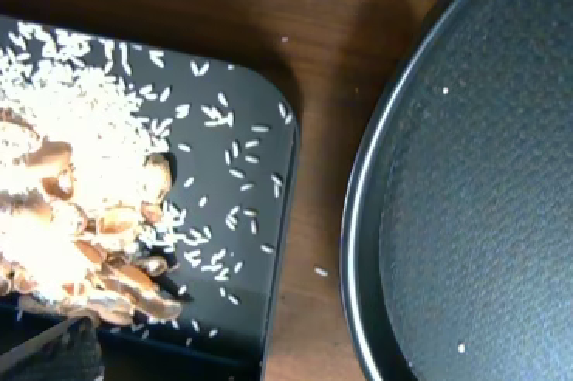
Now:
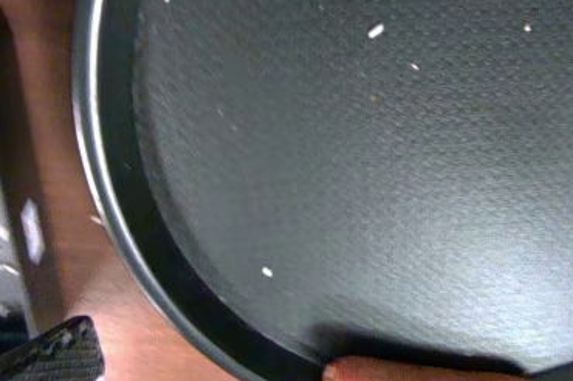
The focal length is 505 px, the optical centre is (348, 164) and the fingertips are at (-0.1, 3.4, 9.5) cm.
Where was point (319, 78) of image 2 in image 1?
[566, 179]
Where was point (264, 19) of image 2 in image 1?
[526, 119]
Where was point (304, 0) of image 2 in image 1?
[570, 109]
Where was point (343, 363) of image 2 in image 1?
out of view
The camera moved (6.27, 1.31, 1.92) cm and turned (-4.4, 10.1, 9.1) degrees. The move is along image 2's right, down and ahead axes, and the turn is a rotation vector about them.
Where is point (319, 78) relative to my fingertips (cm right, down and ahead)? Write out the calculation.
Match in image 1: (566, 179)
Lens distortion: small
Corrected for the turn = (566, 179) rotated by (4.4, -10.1, -9.1) degrees = (464, 115)
Disparity in x = 464 - 319 = 145 px
Pixels from centre = 464 - 348 = 116 px
Depth = (focal length * move right - pixels from centre * move ahead) / disparity = (505 * 6.27 - 116 * 1.92) / 145 = (3166.35 - 222.72) / 145 = 2943.63 / 145 = 20.3 cm
Right of the camera = (x - centre x) * depth / focal length = (319 - 348) * 20.3 / 505 = -1.2 cm
Down from the camera = (y - centre y) * depth / focal length = (78 - 164) * 20.3 / 505 = -3.5 cm
Offset = (right, down, depth) - fingertips = (-1.2, -3.5, 20.3) - (-0.1, 3.4, 9.5) = (-1.1, -6.9, 10.8) cm
If I closed now, would that point be between the fingertips? no
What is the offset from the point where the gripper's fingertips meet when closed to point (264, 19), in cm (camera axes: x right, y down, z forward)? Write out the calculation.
Match in image 1: (526, 119)
Lens distortion: small
Corrected for the turn = (526, 119) rotated by (4.4, -10.1, -9.1) degrees = (421, 63)
Disparity in x = 421 - 264 = 157 px
Pixels from centre = 421 - 348 = 73 px
Depth = (focal length * move right - pixels from centre * move ahead) / disparity = (505 * 6.27 - 73 * 1.92) / 157 = (3166.35 - 140.16) / 157 = 3026.19 / 157 = 19.3 cm
Right of the camera = (x - centre x) * depth / focal length = (264 - 348) * 19.3 / 505 = -3.2 cm
Down from the camera = (y - centre y) * depth / focal length = (19 - 164) * 19.3 / 505 = -5.5 cm
Offset = (right, down, depth) - fingertips = (-3.2, -5.5, 19.3) - (-0.1, 3.4, 9.5) = (-3.1, -8.9, 9.8) cm
If I closed now, would that point be between the fingertips? no
